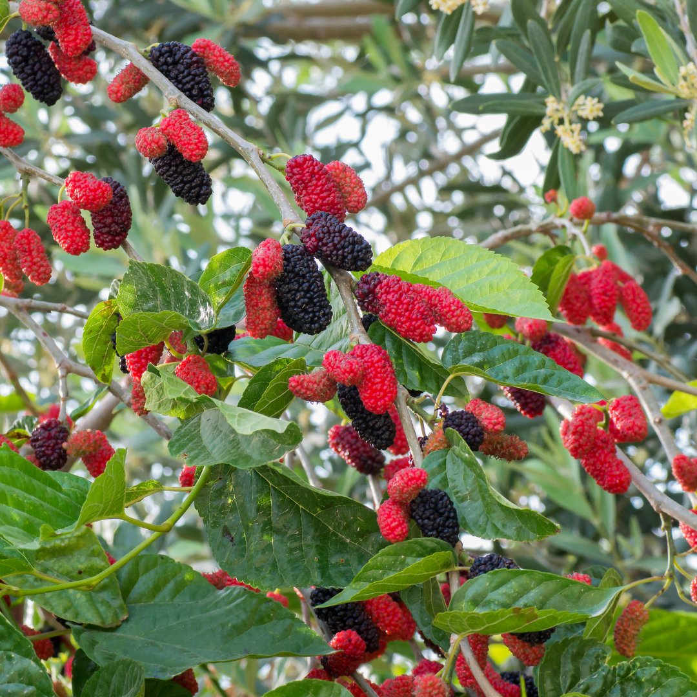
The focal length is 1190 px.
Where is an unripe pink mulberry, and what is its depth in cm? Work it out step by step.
Position in the image: (69, 227)
Edge pixels: (59, 202), (80, 253)
Apparent size = √((80 - 59)² + (253 - 202)²) = 55 px
Physical size ≈ 1.7 cm
Depth = focal length × physical size / apparent size = 1190 × 1.7 / 55 = 36.8 cm
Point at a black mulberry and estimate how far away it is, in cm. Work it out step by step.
Position in the image: (303, 292)
Edge pixels: (291, 244), (312, 333)
Apparent size = √((312 - 291)² + (333 - 244)²) = 91 px
Physical size ≈ 2.5 cm
Depth = focal length × physical size / apparent size = 1190 × 2.5 / 91 = 32.7 cm
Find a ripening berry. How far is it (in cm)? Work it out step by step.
Position in the image: (375, 377)
Edge pixels: (369, 343), (383, 413)
Apparent size = √((383 - 369)² + (413 - 343)²) = 71 px
Physical size ≈ 1.9 cm
Depth = focal length × physical size / apparent size = 1190 × 1.9 / 71 = 31.8 cm
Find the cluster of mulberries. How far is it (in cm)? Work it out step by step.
Position in the image: (411, 306)
Edge pixels: (355, 289), (471, 324)
Apparent size = √((471 - 355)² + (324 - 289)²) = 121 px
Physical size ≈ 3.3 cm
Depth = focal length × physical size / apparent size = 1190 × 3.3 / 121 = 32.5 cm
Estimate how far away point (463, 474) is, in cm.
31.3
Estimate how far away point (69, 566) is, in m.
0.33
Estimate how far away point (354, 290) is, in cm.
33.1
